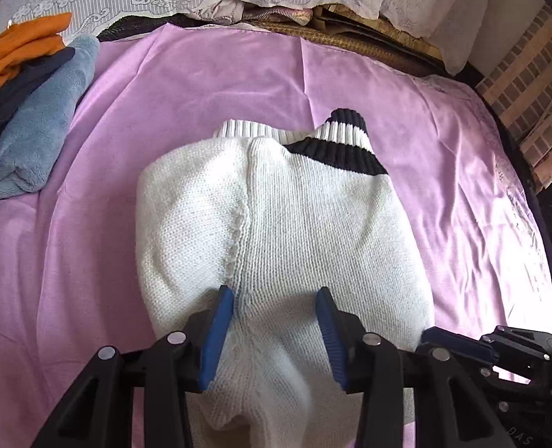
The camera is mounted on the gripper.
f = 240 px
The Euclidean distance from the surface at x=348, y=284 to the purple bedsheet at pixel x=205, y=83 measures twenty-nine centimetres.
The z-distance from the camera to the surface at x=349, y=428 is nine centimetres.
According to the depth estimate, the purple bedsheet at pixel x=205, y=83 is twenty-six centimetres from the camera.
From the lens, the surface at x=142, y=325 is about thirteen centimetres away.
